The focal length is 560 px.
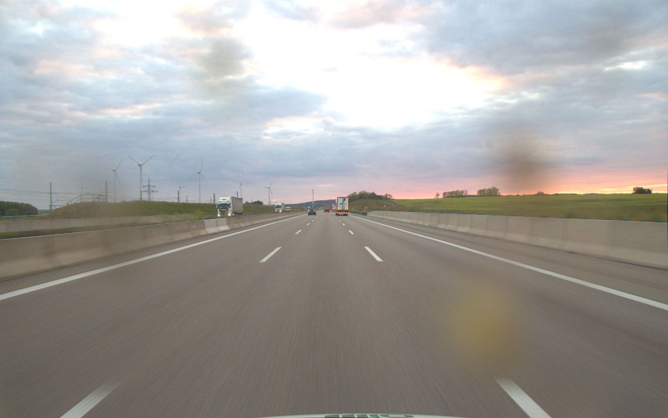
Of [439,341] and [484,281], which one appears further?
[484,281]

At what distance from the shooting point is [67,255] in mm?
14690

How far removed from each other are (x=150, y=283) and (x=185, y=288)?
1.18 m

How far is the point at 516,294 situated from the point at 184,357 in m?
6.44

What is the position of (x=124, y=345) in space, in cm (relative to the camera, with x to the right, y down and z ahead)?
(-246, 152, 642)

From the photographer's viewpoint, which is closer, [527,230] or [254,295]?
[254,295]

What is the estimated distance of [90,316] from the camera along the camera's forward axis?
8.16m

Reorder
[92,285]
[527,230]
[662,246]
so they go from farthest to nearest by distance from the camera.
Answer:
[527,230], [662,246], [92,285]

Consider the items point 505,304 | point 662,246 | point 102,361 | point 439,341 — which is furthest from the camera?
point 662,246

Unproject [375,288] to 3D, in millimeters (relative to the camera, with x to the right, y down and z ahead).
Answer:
(714, 1563, 11139)

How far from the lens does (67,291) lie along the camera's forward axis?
1060 cm

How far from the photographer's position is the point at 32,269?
41.8ft

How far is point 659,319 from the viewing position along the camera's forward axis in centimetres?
812

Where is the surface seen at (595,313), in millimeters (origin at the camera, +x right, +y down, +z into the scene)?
(3855, 1544, 8459)

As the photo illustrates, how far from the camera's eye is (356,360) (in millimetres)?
5872

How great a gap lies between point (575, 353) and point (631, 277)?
26.4ft

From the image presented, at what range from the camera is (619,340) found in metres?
6.74

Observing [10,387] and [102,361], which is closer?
[10,387]

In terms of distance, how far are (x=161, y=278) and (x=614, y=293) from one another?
31.0 feet

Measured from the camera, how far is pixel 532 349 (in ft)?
20.5

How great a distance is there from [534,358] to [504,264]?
1033cm

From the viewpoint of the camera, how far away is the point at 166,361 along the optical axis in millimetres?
5762

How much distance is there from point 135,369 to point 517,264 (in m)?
12.5
